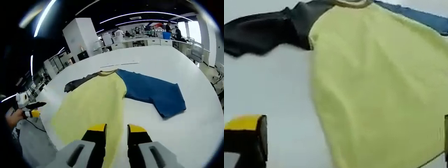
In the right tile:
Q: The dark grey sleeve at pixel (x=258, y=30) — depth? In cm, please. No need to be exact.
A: 29 centimetres.
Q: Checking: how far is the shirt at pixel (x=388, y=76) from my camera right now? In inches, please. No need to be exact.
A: 11 inches.
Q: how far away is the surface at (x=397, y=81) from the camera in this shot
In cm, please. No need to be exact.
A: 27 centimetres.
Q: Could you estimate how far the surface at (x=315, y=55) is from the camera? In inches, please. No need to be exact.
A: 11 inches.
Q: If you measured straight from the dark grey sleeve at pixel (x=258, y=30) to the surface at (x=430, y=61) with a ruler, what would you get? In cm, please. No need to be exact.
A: 33 centimetres.
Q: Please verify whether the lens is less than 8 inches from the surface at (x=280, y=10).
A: No.
